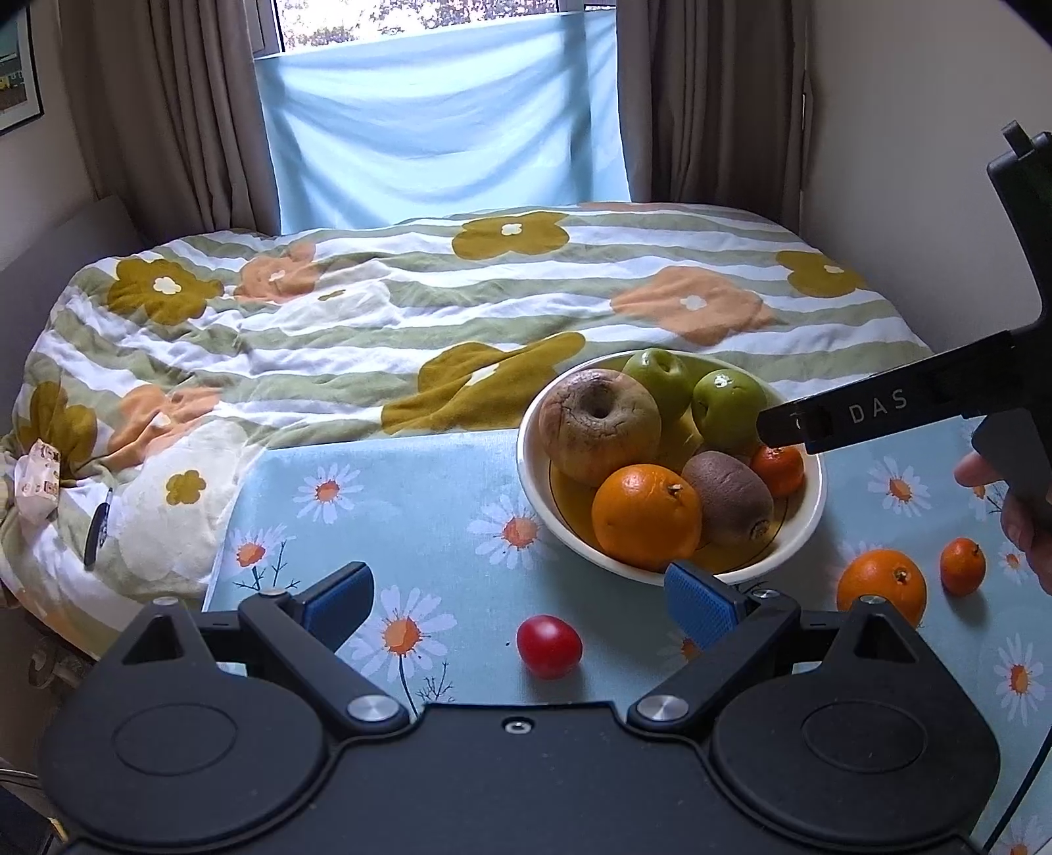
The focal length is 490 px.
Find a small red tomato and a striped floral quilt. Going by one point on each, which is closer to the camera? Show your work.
Small red tomato: at (548, 644), depth ≈ 22.4 cm
Striped floral quilt: at (395, 316), depth ≈ 86.2 cm
Comparison: 22.4 < 86.2
Closer: small red tomato
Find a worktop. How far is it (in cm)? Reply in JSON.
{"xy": [408, 480], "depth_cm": 33.5}
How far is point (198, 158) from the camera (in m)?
1.017
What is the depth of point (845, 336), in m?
0.682
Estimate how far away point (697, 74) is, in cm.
97.5
